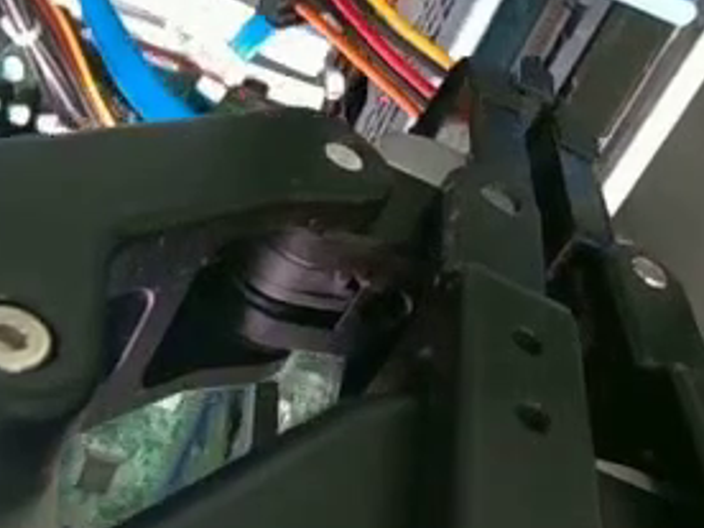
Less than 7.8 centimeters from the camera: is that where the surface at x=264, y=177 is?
No
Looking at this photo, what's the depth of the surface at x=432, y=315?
Looks like 0.096 meters.
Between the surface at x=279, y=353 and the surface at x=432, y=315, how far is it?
It's about 0.021 meters.
